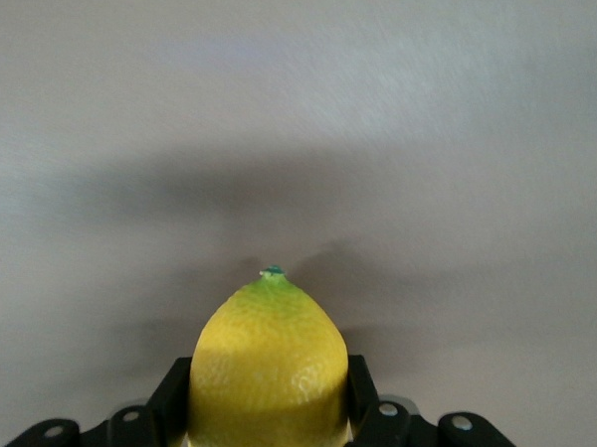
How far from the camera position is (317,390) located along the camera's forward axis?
123 millimetres

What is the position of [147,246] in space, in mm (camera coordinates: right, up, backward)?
(-67, -10, -171)

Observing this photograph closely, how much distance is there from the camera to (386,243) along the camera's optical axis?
16.7cm

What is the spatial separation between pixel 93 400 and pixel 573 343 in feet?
0.764

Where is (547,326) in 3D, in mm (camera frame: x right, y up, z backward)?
(113, -47, -173)

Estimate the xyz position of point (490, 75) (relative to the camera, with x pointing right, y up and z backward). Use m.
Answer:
(0.075, 0.058, -0.151)

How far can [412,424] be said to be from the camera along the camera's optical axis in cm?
11.0

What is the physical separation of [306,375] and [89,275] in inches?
4.51

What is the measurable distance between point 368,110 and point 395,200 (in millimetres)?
38

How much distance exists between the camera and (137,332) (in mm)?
181

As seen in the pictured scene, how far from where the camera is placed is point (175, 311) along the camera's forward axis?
0.178 m

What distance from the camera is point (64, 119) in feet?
0.524

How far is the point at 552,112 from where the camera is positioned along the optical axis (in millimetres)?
153

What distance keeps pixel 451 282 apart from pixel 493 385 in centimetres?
5.8

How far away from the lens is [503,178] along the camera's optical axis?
15.9 centimetres

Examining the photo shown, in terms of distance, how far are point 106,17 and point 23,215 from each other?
9.3 cm

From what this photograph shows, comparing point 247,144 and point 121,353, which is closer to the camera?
point 247,144

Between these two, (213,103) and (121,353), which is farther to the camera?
(121,353)

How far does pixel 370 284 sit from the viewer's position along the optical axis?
0.563ft

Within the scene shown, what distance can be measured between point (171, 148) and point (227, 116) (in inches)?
1.07
